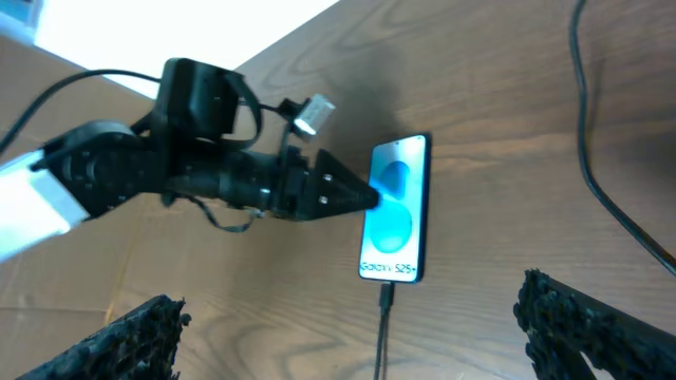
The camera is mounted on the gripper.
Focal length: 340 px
From the viewpoint of this photo, the spot at <650, 245> is 0.224 m away.
Measured from the camera, the spot at <546, 337> is 0.082 m away.
The spot at <200, 325> is more remote from the camera than the spot at <427, 317> by 0.261 m.
Of the two, the spot at <467, 311> and the spot at <386, 255>, the farther is the spot at <386, 255>.
The camera is separated from the spot at <664, 130> by 0.237 m.
